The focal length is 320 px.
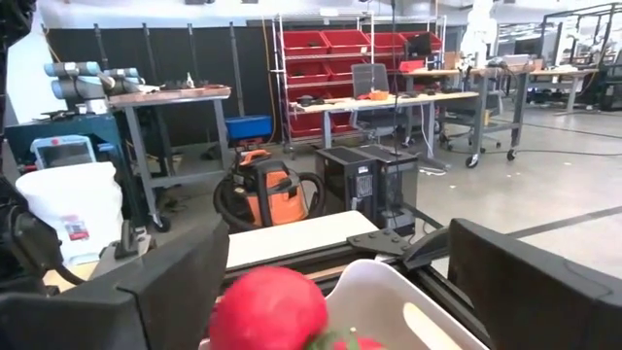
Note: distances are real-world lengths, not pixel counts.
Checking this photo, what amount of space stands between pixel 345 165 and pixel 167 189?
1.872 metres

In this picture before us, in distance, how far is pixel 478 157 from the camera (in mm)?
3306

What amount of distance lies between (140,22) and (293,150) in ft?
7.791

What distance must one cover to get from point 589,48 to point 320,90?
173.83 inches

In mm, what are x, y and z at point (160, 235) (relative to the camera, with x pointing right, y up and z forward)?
(-1063, -413, 2205)

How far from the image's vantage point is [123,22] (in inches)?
143.88

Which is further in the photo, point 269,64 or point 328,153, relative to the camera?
point 269,64

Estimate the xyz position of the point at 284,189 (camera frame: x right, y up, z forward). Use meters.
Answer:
(-0.159, -0.070, 1.822)

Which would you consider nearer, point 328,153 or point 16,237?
point 16,237

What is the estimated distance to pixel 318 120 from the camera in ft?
12.319

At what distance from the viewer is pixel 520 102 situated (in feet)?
11.166

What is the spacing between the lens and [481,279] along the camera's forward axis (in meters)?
0.089

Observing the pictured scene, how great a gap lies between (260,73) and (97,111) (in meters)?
2.294

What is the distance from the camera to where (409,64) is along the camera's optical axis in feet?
12.388

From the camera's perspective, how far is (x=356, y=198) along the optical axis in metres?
1.966

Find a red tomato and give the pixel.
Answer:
(267, 310)

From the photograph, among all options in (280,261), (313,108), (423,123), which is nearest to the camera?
(280,261)

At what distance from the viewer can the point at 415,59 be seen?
4041 mm
